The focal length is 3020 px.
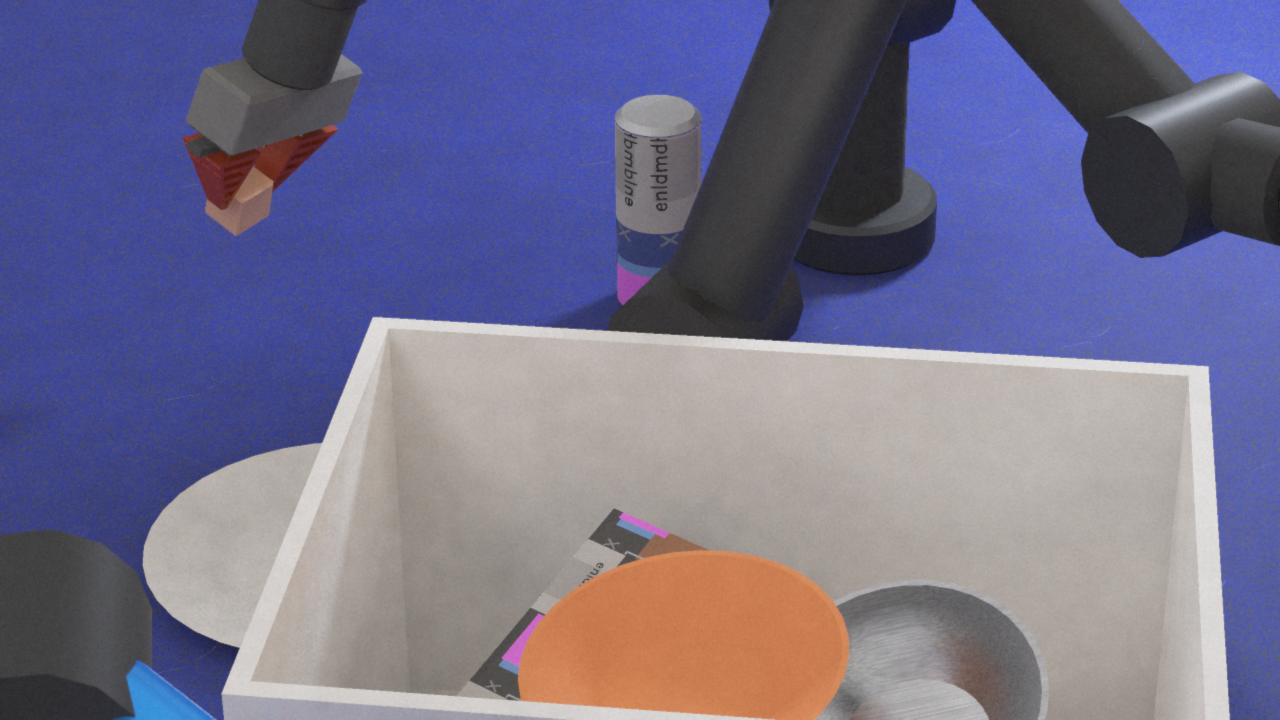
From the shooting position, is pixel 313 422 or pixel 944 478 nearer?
pixel 944 478

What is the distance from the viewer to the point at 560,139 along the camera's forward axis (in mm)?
2109

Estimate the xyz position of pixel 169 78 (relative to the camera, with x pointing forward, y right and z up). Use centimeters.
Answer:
(219.7, -34.2, 20.5)

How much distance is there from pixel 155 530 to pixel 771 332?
0.36 m

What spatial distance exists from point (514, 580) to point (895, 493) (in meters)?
0.20

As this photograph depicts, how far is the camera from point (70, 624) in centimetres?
93.2

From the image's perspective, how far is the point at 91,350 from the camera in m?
1.87

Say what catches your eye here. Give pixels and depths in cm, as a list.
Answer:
- can [653,184]: 184.3 cm

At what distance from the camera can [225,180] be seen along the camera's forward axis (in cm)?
177.4

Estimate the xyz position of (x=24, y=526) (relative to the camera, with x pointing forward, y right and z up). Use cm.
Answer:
(170.6, -34.7, -9.4)

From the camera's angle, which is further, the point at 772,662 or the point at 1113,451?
the point at 1113,451

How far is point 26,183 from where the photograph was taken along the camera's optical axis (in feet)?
6.76

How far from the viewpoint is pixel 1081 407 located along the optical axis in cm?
143.1

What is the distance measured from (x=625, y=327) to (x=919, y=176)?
0.38 meters

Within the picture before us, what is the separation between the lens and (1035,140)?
2.10 meters

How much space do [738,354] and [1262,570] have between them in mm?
386

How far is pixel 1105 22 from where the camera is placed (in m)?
1.68
